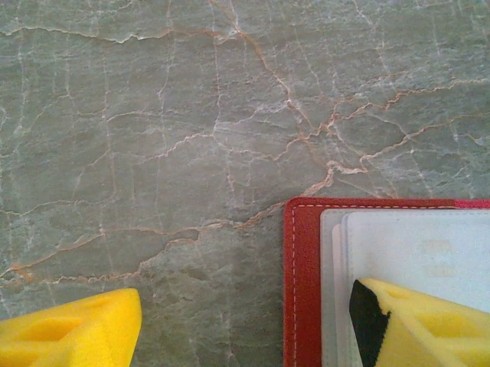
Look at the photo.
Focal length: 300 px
Question: Which way must you shift to be aligned with the smooth pale card near x=432, y=252: left or right?
Options: left | right
Answer: right

Question: Measure the gap from the fingertips to the red bi-fold card holder near x=303, y=212.
Options: 3.6 centimetres | 2.3 centimetres | 1.5 centimetres
Answer: 3.6 centimetres

Question: How far is the fingertip position from the wallet near x=403, y=242?
Options: 19.2 centimetres | 12.6 centimetres | 5.4 centimetres | 8.2 centimetres
Answer: 5.4 centimetres

Question: Robot self-check: advance 2 centimetres in gripper direction; still short of the smooth pale card near x=432, y=252?
Options: Yes | No
Answer: No

